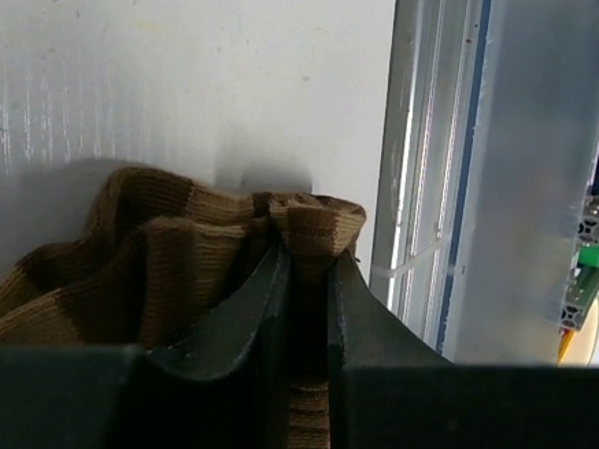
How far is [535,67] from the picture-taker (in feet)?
1.074

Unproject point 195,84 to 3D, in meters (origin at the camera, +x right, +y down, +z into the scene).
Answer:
(-0.024, -0.032, 0.123)

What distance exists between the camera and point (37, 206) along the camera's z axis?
10.2 cm

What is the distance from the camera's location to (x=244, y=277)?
0.448 feet

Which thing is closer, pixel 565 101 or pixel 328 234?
pixel 328 234

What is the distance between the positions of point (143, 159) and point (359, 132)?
89 millimetres

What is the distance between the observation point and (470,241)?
29.6 centimetres

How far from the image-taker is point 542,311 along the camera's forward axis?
0.548 metres

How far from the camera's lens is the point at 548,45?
34.4 centimetres

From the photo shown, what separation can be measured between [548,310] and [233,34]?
0.565m

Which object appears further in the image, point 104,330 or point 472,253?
point 472,253

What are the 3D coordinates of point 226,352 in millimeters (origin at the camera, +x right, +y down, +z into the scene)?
(-10, 18, 78)

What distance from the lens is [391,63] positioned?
0.635 feet

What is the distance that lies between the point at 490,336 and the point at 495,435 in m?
0.384

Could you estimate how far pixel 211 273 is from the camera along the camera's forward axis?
0.413 ft

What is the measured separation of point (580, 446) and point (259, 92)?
0.406ft

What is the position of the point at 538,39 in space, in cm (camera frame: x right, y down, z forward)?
(14.9, -11.6, 31.9)

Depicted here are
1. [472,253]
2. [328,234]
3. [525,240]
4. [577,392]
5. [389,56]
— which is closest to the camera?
[577,392]

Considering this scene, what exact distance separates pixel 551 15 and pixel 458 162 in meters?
0.158

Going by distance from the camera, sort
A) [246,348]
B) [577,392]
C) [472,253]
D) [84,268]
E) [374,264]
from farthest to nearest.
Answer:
[472,253], [374,264], [84,268], [246,348], [577,392]

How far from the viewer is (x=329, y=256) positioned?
129 millimetres

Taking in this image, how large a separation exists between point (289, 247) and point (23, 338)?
2.35 inches

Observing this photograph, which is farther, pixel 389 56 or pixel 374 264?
pixel 374 264
